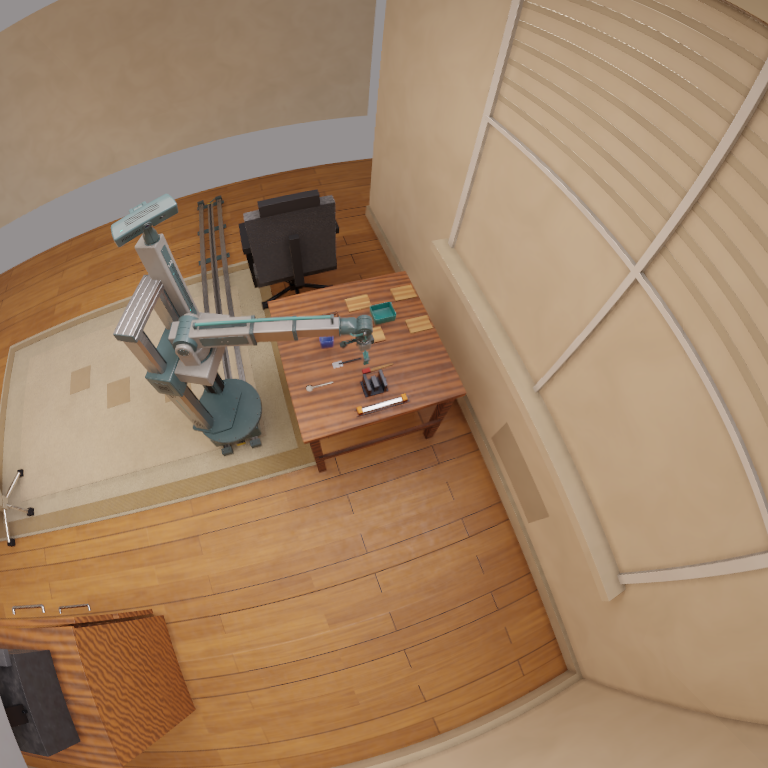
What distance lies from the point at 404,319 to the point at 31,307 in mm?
3891

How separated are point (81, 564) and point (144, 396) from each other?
4.383 feet

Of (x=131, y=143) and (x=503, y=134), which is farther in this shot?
(x=131, y=143)

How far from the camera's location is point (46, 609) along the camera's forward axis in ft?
5.368

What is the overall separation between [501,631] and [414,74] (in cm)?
347.4

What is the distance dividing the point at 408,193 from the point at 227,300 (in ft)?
5.351

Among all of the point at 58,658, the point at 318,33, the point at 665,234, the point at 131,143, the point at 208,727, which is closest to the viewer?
the point at 665,234

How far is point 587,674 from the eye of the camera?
165.5cm

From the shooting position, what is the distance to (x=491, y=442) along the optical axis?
237.6 cm

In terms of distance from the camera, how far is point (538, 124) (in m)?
1.148

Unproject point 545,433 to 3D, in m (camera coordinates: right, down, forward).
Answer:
(0.740, 0.227, 1.642)

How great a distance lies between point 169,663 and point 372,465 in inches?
72.41

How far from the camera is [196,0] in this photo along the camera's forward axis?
234.9cm

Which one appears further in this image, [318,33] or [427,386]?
[318,33]

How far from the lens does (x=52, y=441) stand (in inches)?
86.13

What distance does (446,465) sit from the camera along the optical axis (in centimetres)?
244.6

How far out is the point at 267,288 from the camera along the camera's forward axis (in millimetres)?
2966

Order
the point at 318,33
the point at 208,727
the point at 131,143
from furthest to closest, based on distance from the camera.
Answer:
the point at 131,143 → the point at 318,33 → the point at 208,727

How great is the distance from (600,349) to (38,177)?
648.8 cm

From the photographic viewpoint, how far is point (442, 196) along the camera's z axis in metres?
2.061

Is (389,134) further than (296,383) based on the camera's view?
Yes

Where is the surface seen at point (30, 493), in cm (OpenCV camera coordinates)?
(-272.7, 84.5, 197.5)

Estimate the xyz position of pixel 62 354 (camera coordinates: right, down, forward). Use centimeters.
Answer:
(-282.2, -25.9, 252.8)
